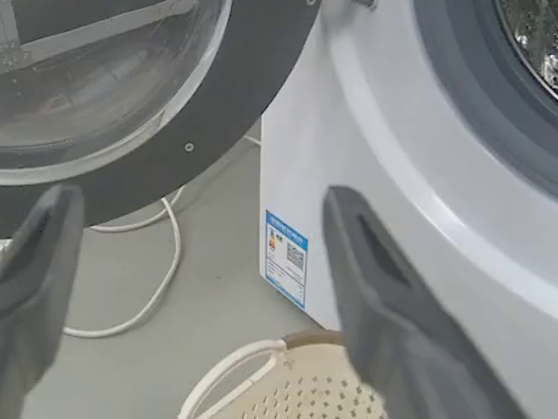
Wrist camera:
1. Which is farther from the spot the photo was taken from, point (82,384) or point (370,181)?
Point (82,384).
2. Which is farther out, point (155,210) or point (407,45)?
Point (155,210).
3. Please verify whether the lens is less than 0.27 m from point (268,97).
No.
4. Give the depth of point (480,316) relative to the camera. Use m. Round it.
0.52 m.
